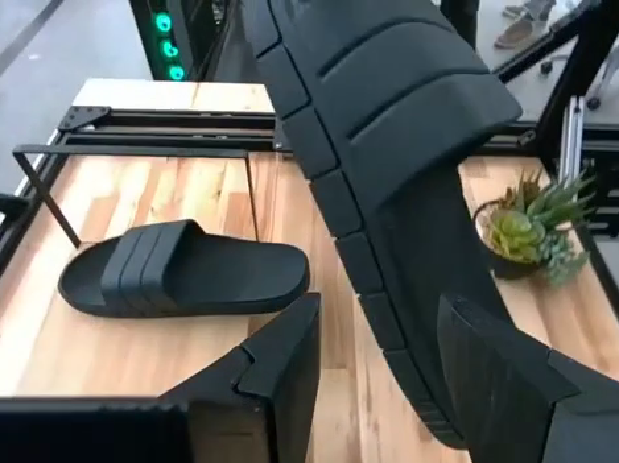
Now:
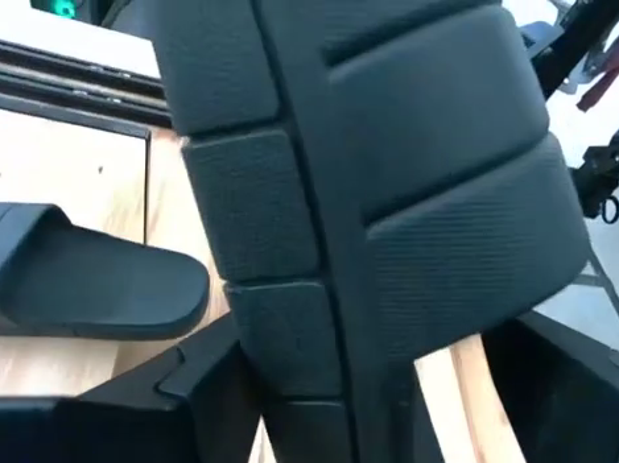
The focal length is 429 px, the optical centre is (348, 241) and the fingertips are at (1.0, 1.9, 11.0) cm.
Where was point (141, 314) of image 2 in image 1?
[261, 292]
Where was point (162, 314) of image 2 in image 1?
[275, 290]
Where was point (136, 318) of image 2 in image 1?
[258, 295]
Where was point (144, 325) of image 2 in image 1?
[263, 299]
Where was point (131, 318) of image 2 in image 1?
[254, 295]
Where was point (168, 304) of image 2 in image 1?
[278, 282]
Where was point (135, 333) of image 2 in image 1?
[258, 305]
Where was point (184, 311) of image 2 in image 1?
[290, 287]
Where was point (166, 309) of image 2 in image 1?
[278, 286]
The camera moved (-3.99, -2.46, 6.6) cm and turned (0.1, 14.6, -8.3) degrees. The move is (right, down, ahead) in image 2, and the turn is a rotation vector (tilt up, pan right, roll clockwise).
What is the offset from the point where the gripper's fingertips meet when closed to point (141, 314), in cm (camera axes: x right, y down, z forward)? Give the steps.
Match in image 1: (261, 292)
Lens distortion: small
Corrected for the turn = (261, 292) rotated by (-0.1, -14.6, 8.3) degrees = (131, 275)
Parallax in y = 275 - 314 = -39 px
Pixels from centre = 275 - 241 = 34 px
Depth = (focal length · move down - pixels from centre · move ahead) / parallax = (429 · (-2.46) - 34 · 6.6) / (-39) = (-1055.34 - 224.4) / (-39) = -1279.74 / (-39) = 32.8 cm
Right of the camera = (x - centre x) · depth / focal length = (141 - 348) · 32.8 / 429 = -15.8 cm
Down from the camera = (y - centre y) · depth / focal length = (314 - 241) · 32.8 / 429 = 5.6 cm
From the fingertips = (right, down, depth) - fingertips = (-15.8, 5.6, 32.8) - (1.0, 1.9, 11.0) = (-16.8, 3.7, 21.8) cm
Is that point where the fingertips would close? no
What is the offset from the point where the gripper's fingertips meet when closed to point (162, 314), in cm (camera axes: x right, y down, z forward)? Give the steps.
Match in image 1: (275, 290)
Lens distortion: small
Corrected for the turn = (275, 290) rotated by (-0.1, -14.6, 8.3) degrees = (148, 275)
Parallax in y = 275 - 314 = -39 px
Pixels from centre = 275 - 241 = 34 px
Depth = (focal length · move down - pixels from centre · move ahead) / parallax = (429 · (-2.46) - 34 · 6.6) / (-39) = (-1055.34 - 224.4) / (-39) = -1279.74 / (-39) = 32.8 cm
Right of the camera = (x - centre x) · depth / focal length = (162 - 348) · 32.8 / 429 = -14.2 cm
Down from the camera = (y - centre y) · depth / focal length = (314 - 241) · 32.8 / 429 = 5.6 cm
From the fingertips = (right, down, depth) - fingertips = (-14.2, 5.6, 32.8) - (1.0, 1.9, 11.0) = (-15.2, 3.7, 21.8) cm
Is that point where the fingertips would close? no
